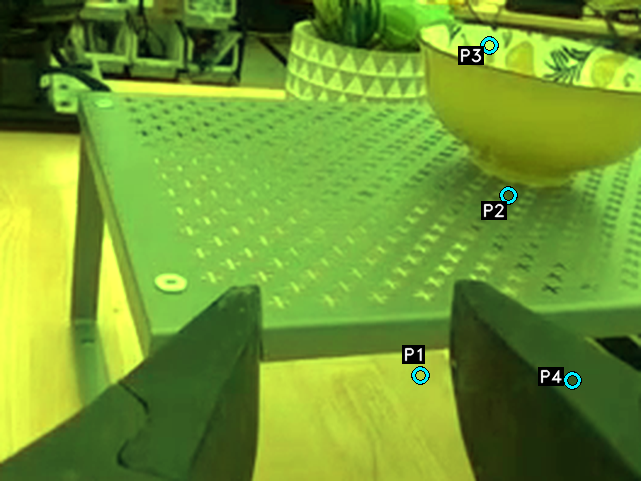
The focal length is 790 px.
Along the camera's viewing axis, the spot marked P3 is 0.405 m out.
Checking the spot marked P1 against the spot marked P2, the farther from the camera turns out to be the spot marked P1.
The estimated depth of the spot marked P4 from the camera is 0.078 m.
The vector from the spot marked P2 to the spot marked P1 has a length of 0.148 m.
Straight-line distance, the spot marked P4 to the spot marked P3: 0.353 m.
